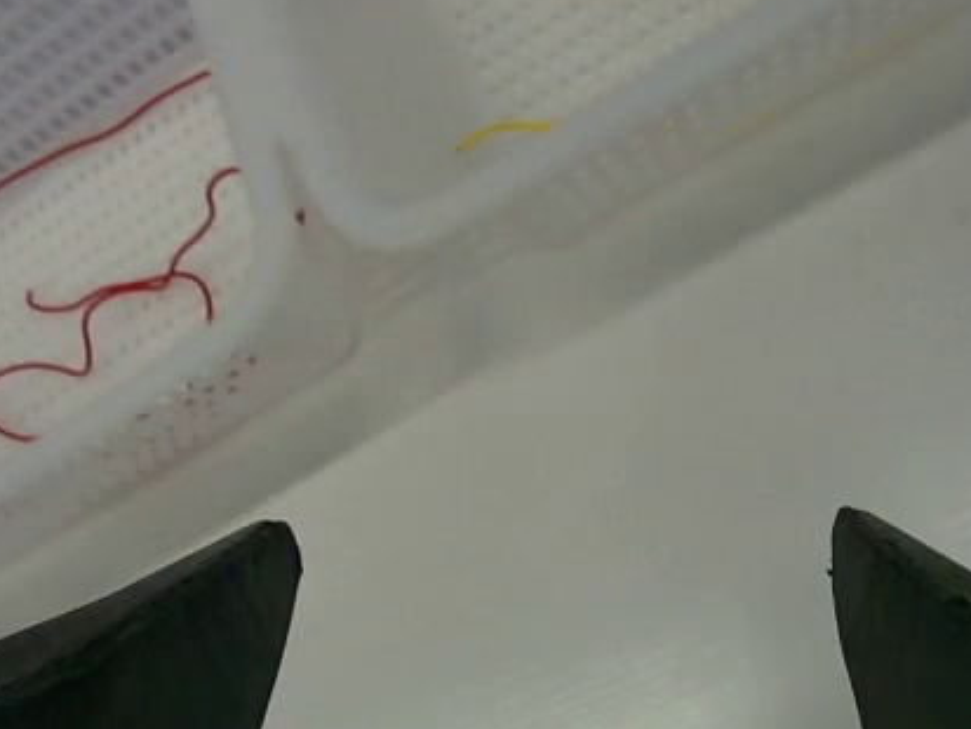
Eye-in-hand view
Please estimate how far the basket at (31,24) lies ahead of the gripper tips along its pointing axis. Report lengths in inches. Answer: Looks like 13.3 inches.
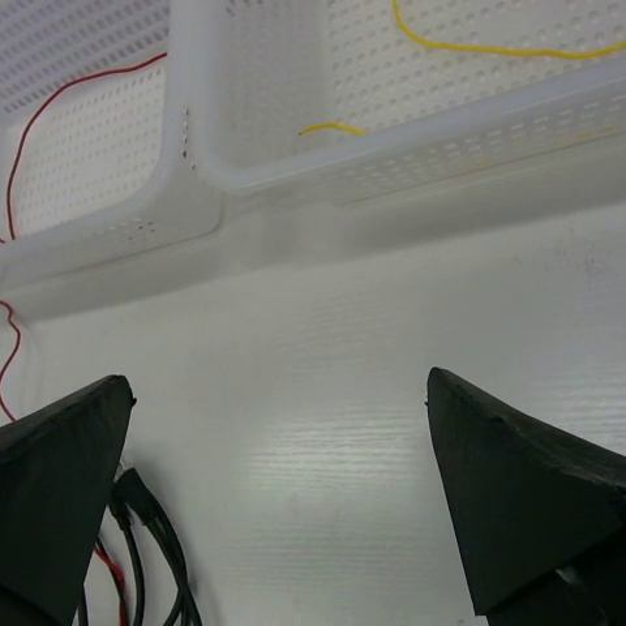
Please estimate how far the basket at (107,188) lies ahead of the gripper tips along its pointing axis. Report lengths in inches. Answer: Looks like 11.9 inches.
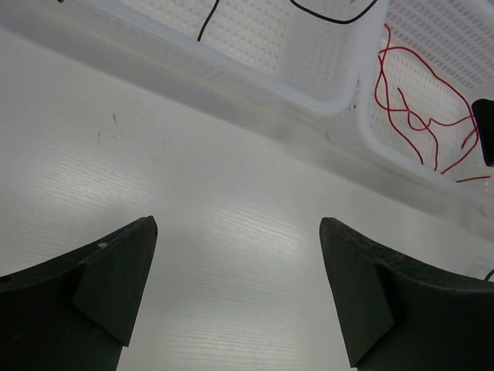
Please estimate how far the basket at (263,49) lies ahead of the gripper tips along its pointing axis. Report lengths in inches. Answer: Looks like 11.2 inches.
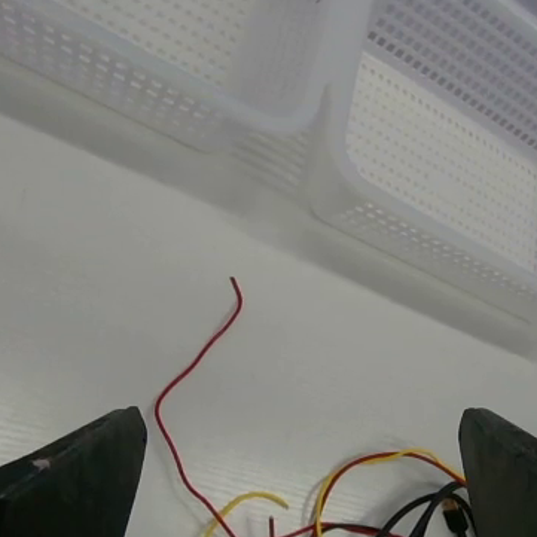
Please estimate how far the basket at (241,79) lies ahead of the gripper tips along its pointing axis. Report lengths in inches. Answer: Looks like 15.1 inches.
